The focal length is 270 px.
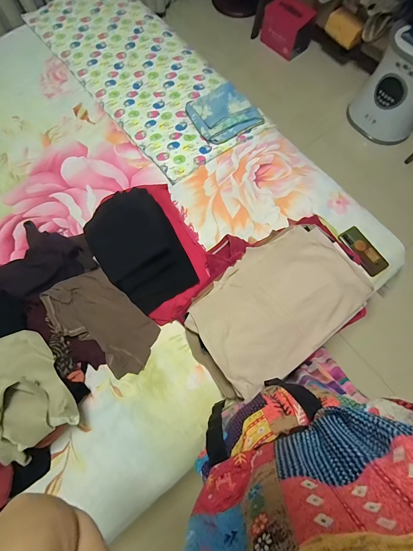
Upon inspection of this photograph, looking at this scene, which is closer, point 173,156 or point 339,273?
point 339,273

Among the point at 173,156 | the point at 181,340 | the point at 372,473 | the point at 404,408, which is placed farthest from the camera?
the point at 173,156

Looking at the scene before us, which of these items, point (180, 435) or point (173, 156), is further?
point (173, 156)

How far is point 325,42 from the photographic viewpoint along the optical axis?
171.7 cm

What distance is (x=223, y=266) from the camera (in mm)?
776

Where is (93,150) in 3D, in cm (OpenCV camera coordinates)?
(-40.5, -44.8, 95.6)

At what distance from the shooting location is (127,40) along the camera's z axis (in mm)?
1095

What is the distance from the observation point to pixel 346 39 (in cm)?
159.8

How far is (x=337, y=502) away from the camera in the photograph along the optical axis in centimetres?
21.9

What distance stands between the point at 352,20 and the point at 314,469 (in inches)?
86.93

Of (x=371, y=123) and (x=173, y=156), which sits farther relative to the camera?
(x=371, y=123)

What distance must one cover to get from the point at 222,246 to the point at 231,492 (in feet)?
1.936

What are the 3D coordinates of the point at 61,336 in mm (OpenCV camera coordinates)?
(-384, 163, 708)

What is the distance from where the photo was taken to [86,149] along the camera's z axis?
95.7 cm

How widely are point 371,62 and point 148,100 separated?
4.750 feet

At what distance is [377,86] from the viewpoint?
55.74 inches

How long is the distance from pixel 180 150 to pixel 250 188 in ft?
0.911

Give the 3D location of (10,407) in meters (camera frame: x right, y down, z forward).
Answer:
(-0.405, 0.273, 0.552)

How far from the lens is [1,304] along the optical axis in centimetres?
70.7

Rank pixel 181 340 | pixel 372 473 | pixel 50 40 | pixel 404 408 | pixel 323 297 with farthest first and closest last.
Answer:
pixel 50 40
pixel 181 340
pixel 323 297
pixel 404 408
pixel 372 473

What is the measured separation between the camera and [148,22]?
113.8 centimetres

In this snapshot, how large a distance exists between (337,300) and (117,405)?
64.1cm

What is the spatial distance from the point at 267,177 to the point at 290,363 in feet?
1.997
